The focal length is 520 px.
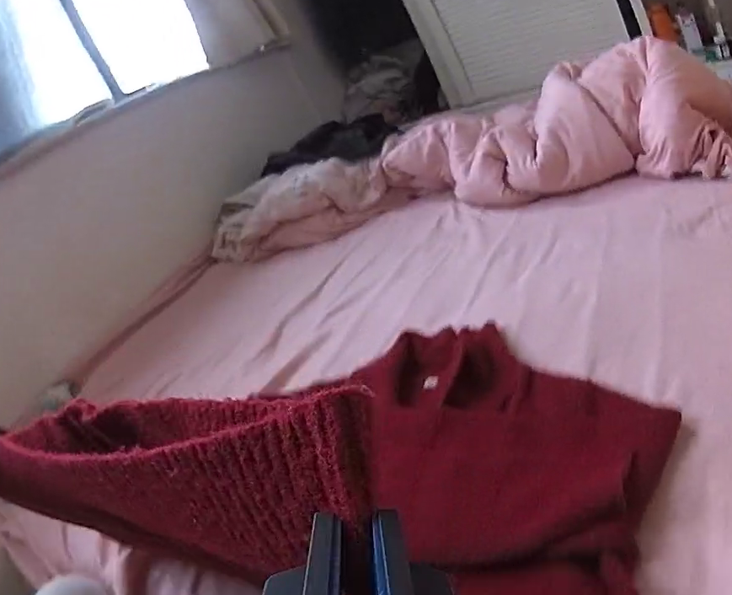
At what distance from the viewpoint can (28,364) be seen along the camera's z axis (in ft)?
3.47

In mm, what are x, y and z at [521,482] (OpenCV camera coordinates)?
(133, 151, 402)

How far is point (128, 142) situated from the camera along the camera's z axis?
1.37m

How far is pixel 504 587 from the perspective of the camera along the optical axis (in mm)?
320

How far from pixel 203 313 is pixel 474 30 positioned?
52.89 inches

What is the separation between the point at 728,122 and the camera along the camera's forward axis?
2.610 feet

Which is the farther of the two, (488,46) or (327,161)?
(488,46)

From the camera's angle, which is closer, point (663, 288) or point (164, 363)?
point (663, 288)

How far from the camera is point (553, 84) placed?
3.287 ft

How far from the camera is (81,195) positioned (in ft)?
4.06

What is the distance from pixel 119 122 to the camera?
1351 millimetres

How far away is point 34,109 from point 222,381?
106.6 centimetres

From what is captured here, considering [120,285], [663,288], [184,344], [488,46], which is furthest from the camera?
[488,46]

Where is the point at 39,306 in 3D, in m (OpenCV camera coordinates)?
(-0.805, -0.010, 1.106)

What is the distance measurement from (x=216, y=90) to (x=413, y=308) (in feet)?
4.26

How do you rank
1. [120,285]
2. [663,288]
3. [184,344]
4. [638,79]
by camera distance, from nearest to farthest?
[663,288] → [638,79] → [184,344] → [120,285]

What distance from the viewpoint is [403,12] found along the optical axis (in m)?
1.87

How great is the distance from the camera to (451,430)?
49.5cm

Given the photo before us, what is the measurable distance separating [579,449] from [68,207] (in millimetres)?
1311

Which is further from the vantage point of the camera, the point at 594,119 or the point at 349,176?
the point at 349,176

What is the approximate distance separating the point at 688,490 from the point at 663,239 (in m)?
0.46

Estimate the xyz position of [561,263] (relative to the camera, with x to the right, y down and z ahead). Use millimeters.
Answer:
(289, -58, 736)

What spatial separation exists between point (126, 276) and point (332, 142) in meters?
0.69
